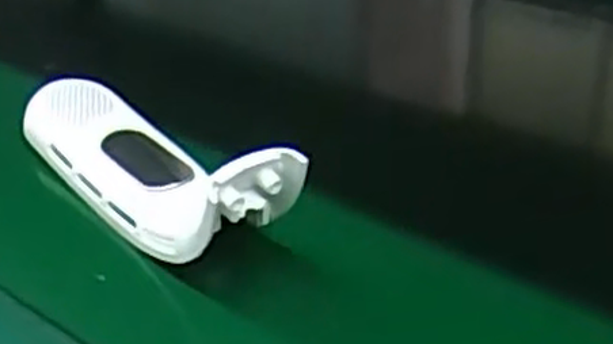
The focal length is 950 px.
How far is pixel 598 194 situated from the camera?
1398 millimetres

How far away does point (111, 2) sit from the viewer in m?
1.76

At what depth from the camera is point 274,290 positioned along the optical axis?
15.76 inches

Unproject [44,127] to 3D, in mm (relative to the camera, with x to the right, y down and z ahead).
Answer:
(-131, -22, 462)

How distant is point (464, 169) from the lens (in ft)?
4.62

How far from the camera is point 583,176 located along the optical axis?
4.555 ft

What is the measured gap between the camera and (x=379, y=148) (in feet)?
4.61

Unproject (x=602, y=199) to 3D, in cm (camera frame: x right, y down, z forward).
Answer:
(40.6, 3.9, 140.2)

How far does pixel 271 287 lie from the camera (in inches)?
15.73

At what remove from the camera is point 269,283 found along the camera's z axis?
399 millimetres

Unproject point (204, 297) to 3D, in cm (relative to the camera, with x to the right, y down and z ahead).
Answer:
(-4.3, 5.3, 40.0)

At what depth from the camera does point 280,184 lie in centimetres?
35.2

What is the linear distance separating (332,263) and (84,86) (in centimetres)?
18.5
